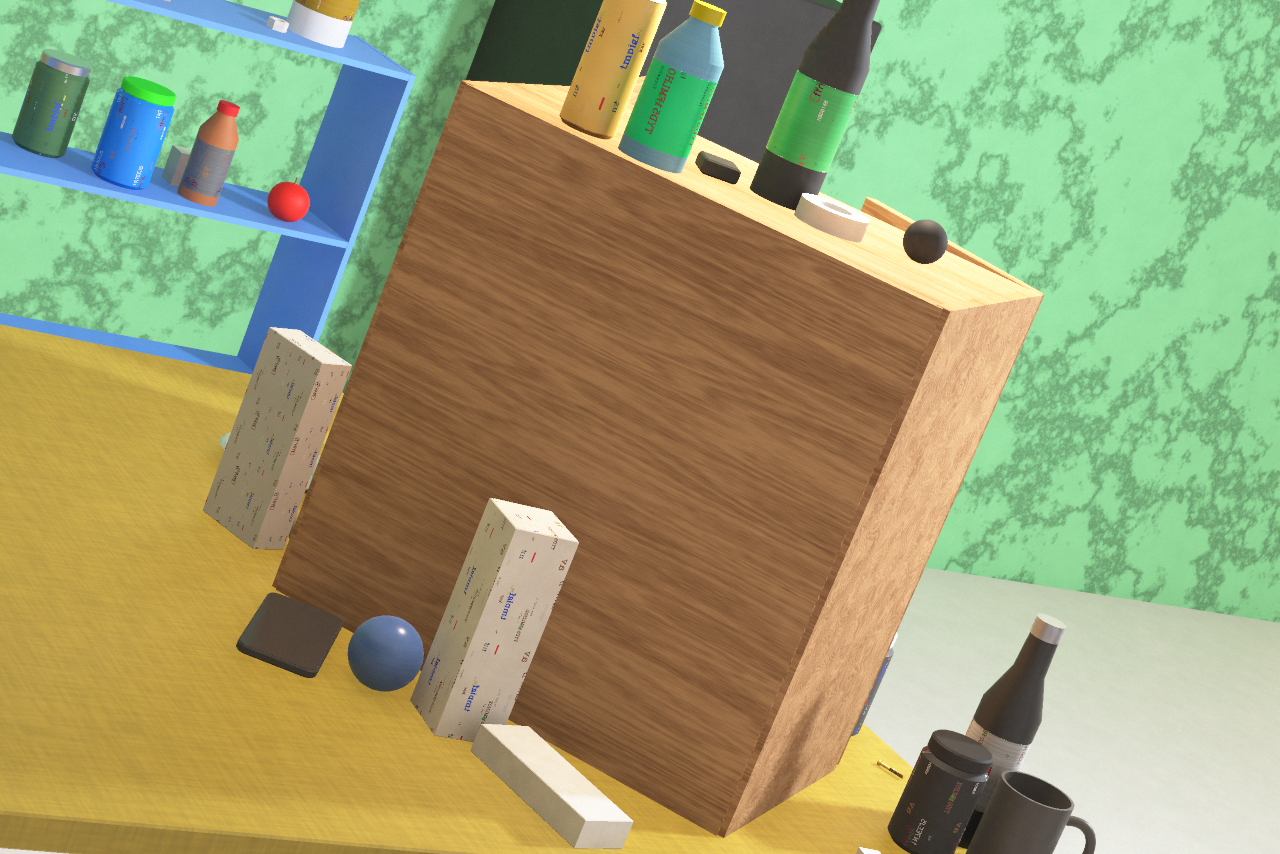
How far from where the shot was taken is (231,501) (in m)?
2.680

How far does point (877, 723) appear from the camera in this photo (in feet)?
17.860

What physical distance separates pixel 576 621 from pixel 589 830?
23.8 cm

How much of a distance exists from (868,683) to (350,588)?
0.505 meters

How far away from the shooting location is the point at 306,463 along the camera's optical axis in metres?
2.657

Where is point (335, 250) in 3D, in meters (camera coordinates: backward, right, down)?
(-4.033, -0.442, -0.256)

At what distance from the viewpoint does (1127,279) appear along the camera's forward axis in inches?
260.64

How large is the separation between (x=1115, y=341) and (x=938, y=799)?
14.020 ft

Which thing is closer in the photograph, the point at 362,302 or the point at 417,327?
the point at 417,327

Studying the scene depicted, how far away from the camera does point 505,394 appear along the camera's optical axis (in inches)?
97.21

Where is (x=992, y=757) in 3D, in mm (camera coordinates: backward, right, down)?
(-2561, 325, 305)

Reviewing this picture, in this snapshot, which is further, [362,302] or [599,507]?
[362,302]

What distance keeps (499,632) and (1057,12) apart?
13.276ft

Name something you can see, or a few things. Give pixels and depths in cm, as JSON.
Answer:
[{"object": "box", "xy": [276, 438], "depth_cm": 264.4}, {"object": "phone", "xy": [290, 635], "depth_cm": 246.5}]

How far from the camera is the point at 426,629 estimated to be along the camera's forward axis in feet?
8.274

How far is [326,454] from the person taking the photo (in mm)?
2547

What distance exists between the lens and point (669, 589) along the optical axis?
242.3 centimetres

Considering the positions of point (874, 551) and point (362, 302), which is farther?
point (362, 302)
